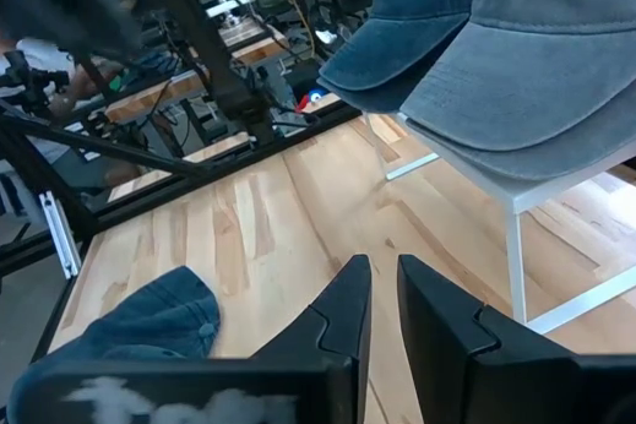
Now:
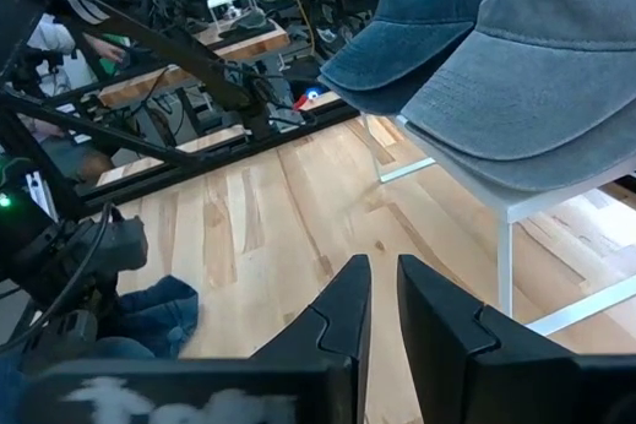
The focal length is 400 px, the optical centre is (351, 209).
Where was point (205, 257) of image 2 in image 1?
[217, 265]
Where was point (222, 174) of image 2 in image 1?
[230, 182]
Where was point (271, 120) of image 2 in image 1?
[275, 125]
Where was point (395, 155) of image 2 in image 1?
[399, 151]
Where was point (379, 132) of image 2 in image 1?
[382, 130]
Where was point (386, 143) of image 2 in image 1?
[390, 141]
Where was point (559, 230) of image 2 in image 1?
[569, 217]
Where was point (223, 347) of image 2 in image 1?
[240, 353]
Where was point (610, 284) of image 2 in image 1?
[625, 269]
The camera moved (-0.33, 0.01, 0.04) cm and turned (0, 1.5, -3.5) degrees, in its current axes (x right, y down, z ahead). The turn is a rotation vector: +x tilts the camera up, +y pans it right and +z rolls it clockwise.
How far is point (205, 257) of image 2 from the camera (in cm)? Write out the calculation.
Match in image 1: (217, 265)
Lens distortion: small
Without the rotation = (217, 265) rotated by (0, -1.5, 3.5) degrees = (202, 257)
Disparity in x = 202 - 205 = -3 px, too small to triangulate
Depth ≈ 53.9 cm
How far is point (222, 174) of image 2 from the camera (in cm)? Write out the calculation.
Match in image 1: (230, 182)
Lens distortion: small
Without the rotation = (230, 182) rotated by (0, -1.5, 3.5) degrees = (220, 174)
Disparity in x = 220 - 222 = -2 px, too small to triangulate
Depth ≈ 72.8 cm
